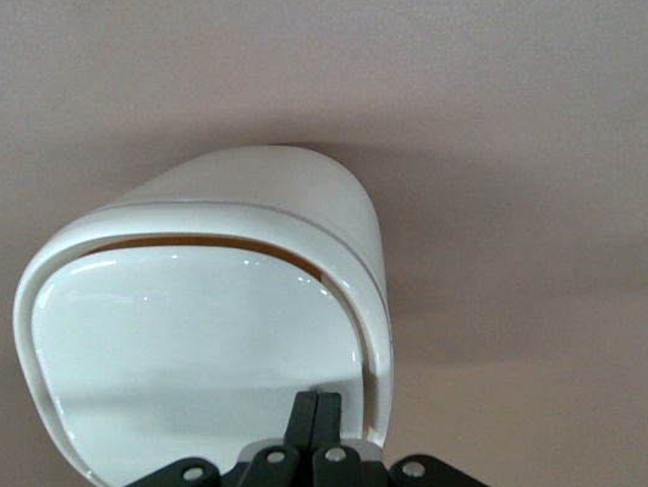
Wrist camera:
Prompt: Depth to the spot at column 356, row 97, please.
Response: 25.3 centimeters

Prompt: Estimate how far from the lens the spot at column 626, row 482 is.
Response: 33.8 centimeters

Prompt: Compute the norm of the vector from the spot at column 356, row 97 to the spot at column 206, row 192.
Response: 12.2 centimeters

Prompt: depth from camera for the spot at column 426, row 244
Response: 28.1 centimeters

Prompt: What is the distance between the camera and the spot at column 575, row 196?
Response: 26.0 centimeters

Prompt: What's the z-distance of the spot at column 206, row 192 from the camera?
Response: 16.4 centimeters

